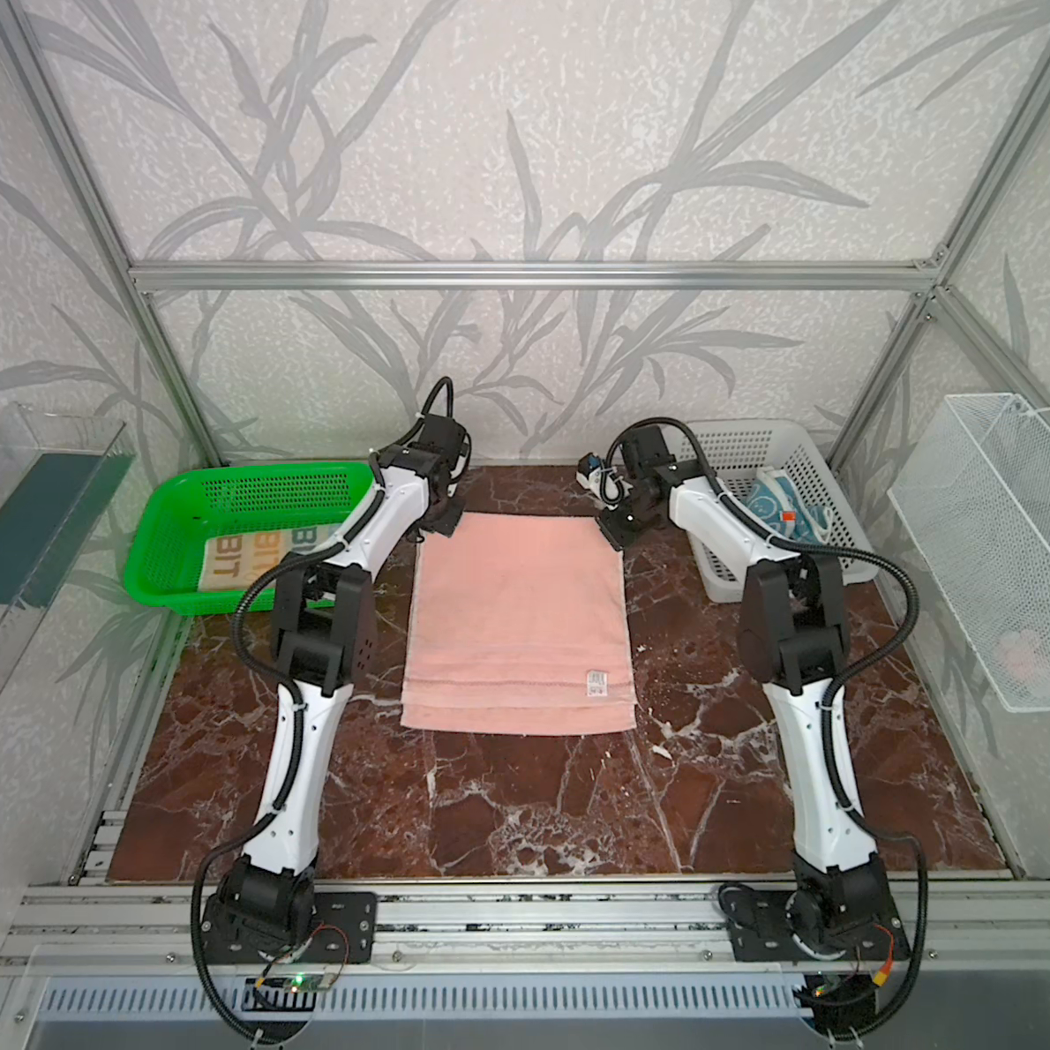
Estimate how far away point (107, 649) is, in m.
0.946
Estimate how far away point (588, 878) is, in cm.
79.4
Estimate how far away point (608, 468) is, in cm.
98.2
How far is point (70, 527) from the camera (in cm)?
67.2
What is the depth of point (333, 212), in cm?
91.8
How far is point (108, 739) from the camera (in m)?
0.946
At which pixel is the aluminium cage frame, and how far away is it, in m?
(150, 281), 0.955 m
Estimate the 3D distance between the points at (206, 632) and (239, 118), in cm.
71.8
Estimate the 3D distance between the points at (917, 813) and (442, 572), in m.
0.729
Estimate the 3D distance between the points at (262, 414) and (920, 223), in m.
1.097
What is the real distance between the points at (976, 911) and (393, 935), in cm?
69.2
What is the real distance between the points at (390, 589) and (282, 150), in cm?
64.3
